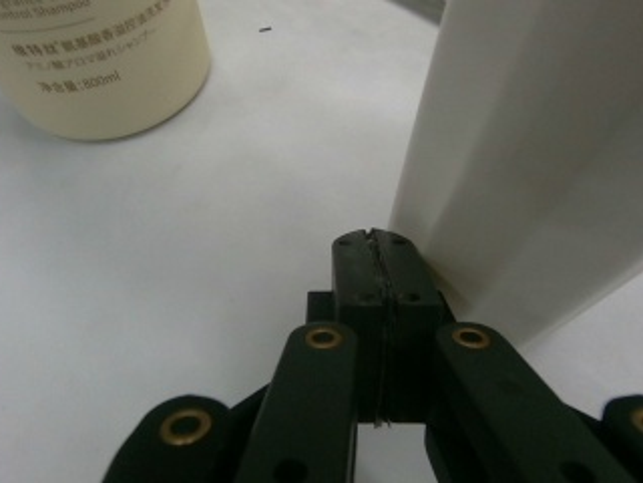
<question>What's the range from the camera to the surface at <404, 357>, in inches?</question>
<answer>The camera is 3.1 in from the surface at <404, 357>.</answer>
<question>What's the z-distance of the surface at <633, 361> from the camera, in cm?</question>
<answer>I'd estimate 12.2 cm.</answer>
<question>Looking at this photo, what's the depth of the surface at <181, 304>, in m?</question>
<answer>Somewhere near 0.133 m.</answer>
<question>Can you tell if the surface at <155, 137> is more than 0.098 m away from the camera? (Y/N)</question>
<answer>Y</answer>
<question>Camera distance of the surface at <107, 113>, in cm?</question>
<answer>Close to 15.2 cm.</answer>
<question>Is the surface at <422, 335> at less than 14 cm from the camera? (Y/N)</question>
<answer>Y</answer>
